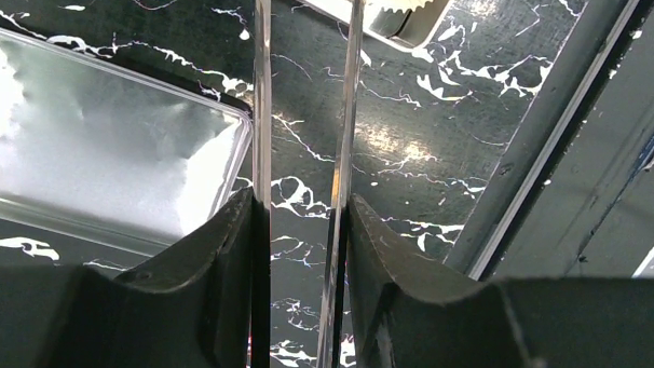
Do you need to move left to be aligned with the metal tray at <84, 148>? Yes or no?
Yes.
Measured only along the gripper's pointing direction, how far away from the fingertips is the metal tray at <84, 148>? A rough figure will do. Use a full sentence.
The gripper's remaining advance to be level with the metal tray at <84, 148> is 9 cm.
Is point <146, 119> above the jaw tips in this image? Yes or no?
Yes.
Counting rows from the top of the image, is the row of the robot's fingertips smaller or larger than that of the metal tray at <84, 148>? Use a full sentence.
The row number is larger for the robot's fingertips.
